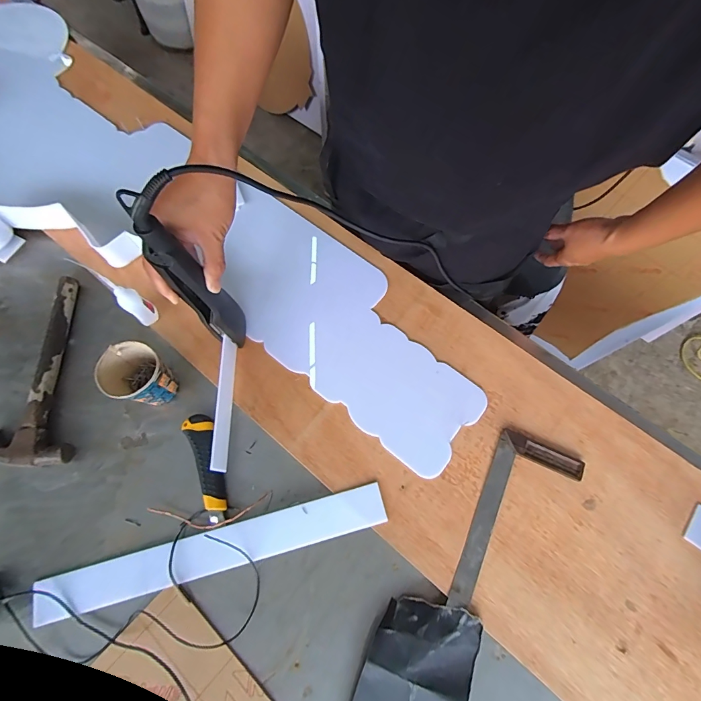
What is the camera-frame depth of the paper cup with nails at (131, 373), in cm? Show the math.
Edge pixels: (94, 379), (175, 380)
Actual size across the line of sight ~ 11.5 cm
Size in the image = sqrt((175 - 94)**2 + (380 - 379)**2) = 81 px
Focal length ~ 380 px
Depth = focal length * actual size / size in the image = 380 * 11.5 / 81 = 54.0 cm
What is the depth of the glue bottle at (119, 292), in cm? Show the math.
Edge pixels: (69, 258), (153, 324)
Actual size across the line of sight ~ 15.2 cm
Size in the image = sqrt((153 - 69)**2 + (324 - 258)**2) = 107 px
Depth = focal length * actual size / size in the image = 380 * 15.2 / 107 = 54.0 cm
